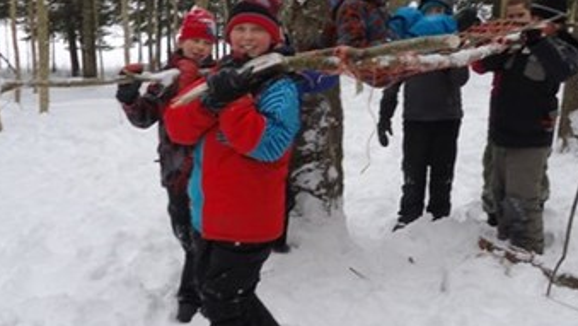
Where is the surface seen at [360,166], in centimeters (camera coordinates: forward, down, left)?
(750, 4, -94)

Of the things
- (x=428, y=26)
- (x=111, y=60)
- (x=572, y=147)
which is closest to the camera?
(x=428, y=26)

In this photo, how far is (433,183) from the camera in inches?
179

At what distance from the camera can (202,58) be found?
3.38 meters

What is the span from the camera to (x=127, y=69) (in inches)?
129

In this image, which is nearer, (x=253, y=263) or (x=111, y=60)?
(x=253, y=263)

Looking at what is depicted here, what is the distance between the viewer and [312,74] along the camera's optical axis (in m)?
3.05

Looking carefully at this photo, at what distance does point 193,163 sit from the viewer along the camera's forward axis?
306 centimetres

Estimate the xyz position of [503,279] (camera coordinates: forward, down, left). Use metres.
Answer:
(3.61, 0.73, -1.36)

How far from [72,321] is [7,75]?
96.4 feet

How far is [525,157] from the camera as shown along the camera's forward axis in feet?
12.7

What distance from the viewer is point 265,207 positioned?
2.63 meters

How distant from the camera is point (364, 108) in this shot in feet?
39.0

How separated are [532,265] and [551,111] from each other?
1.06 meters

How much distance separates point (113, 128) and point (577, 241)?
8.48 metres

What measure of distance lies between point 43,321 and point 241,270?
4.80 feet

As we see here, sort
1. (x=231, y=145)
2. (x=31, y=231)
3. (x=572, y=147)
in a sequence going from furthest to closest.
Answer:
(x=572, y=147) > (x=31, y=231) > (x=231, y=145)

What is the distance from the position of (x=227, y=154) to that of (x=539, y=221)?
2464mm

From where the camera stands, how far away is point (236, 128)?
2435mm

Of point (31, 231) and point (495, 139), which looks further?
point (31, 231)

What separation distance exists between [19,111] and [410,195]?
36.9 feet

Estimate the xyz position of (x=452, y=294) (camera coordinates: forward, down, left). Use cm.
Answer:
(352, 80, -100)

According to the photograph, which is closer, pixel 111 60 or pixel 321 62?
pixel 321 62
